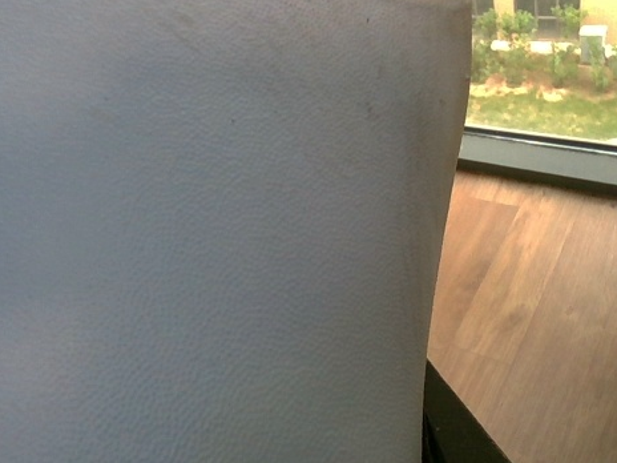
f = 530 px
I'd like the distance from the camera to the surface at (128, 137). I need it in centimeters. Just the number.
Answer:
6.3
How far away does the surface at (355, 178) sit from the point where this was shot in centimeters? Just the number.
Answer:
6.5
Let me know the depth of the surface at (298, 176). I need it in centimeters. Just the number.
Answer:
6.4
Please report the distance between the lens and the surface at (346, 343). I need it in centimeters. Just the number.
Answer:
6.5
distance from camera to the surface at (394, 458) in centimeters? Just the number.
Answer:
6.7
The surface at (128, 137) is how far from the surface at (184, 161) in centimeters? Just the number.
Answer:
0.7
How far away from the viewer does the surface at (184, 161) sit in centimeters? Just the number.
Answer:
6.3
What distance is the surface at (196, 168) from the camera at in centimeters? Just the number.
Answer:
6.3
